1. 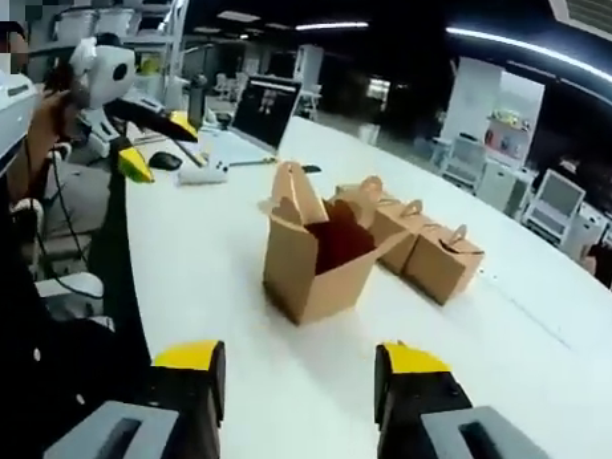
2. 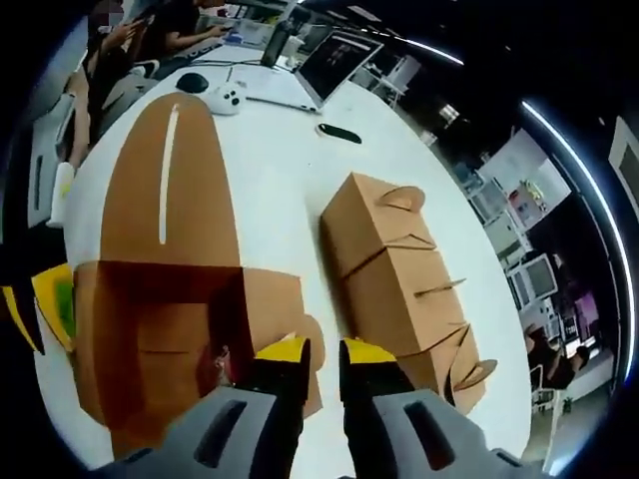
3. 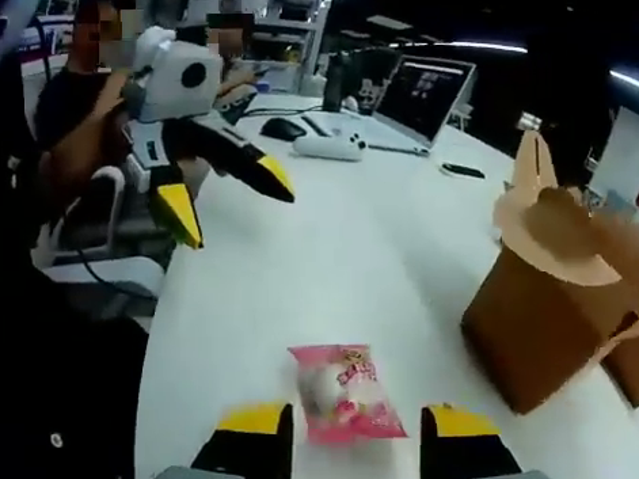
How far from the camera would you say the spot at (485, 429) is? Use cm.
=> 7.1 cm
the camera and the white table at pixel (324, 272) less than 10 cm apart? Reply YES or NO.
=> NO
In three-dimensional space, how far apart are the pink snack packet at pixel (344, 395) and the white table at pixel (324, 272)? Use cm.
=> 12.8 cm
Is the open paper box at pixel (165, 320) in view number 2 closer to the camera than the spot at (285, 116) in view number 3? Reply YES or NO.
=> YES
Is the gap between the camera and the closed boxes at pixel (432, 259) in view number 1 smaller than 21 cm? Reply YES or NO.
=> NO
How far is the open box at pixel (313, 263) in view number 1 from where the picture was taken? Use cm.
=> 27.6 cm
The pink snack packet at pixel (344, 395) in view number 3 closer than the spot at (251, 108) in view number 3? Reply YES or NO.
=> YES
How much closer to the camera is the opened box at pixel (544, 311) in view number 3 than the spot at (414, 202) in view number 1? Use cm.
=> 33.4 cm
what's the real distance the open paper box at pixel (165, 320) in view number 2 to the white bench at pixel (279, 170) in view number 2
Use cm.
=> 24.9 cm
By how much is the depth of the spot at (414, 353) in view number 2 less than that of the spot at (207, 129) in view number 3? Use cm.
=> 9.4 cm
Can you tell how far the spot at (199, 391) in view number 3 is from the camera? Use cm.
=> 13.3 cm
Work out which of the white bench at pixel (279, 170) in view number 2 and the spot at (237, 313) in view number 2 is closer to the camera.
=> the spot at (237, 313) in view number 2
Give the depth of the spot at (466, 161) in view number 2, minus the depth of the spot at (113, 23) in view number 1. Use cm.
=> 214.6 cm
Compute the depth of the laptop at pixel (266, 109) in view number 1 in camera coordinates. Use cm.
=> 87.1 cm
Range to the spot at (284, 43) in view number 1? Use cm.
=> 473.1 cm
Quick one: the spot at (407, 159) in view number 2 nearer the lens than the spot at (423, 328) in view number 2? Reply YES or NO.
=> NO
